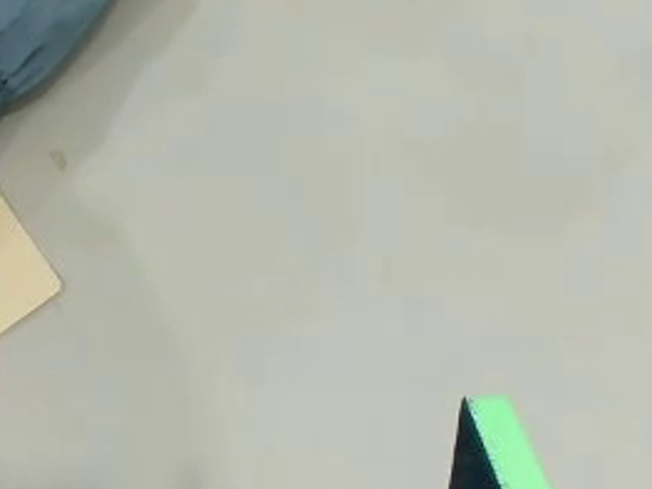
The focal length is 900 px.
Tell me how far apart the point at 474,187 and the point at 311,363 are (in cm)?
13.8

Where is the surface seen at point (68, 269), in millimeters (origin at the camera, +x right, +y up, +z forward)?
(-141, -15, 479)

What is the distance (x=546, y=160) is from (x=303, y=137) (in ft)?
0.478

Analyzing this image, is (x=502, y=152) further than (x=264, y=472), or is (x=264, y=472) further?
(x=502, y=152)

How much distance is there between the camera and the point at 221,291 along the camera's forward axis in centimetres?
48.7

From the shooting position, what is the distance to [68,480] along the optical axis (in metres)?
0.457

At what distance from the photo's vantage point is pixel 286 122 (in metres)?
0.511

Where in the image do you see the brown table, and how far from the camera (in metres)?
(415, 90), 0.523 metres

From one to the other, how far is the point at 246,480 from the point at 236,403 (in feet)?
0.138

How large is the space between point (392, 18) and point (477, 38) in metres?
0.054

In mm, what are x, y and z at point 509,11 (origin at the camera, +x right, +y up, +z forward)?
(118, 142, 541)

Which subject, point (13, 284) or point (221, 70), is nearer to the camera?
point (13, 284)

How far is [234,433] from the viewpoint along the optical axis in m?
0.472

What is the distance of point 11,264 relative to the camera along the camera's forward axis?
1.556 ft

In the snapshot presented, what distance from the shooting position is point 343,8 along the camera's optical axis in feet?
1.734

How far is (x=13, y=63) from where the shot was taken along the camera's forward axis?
446 mm

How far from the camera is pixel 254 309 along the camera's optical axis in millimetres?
487
